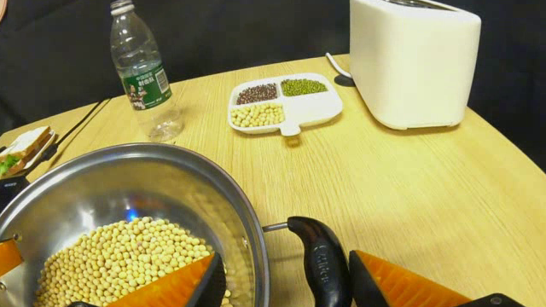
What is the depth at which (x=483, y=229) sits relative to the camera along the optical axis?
0.526 feet

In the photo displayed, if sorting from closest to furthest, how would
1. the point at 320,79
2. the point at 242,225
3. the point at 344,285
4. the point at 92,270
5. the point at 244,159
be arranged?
the point at 344,285, the point at 242,225, the point at 92,270, the point at 244,159, the point at 320,79

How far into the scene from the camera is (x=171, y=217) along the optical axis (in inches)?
8.63

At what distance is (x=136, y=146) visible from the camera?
0.689ft

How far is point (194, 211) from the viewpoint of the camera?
0.204 metres

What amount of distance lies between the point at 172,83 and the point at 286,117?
0.391 m

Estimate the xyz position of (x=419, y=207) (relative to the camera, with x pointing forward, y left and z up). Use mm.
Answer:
(197, -118, -52)

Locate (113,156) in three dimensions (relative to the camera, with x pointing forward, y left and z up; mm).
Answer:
(210, 140, -5)

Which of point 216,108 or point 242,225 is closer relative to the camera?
point 242,225

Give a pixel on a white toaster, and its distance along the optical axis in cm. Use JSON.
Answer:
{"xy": [414, 59], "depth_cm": 21.5}

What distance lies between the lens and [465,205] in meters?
0.184

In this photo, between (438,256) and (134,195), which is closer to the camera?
(438,256)

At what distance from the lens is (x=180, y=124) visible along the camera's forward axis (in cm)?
36.4

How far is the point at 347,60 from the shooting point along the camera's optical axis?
48.5 centimetres

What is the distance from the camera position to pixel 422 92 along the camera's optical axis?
23.6 cm

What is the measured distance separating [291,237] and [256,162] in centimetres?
10.7

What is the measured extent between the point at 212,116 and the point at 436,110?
0.293 m

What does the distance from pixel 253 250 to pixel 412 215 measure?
0.136 m
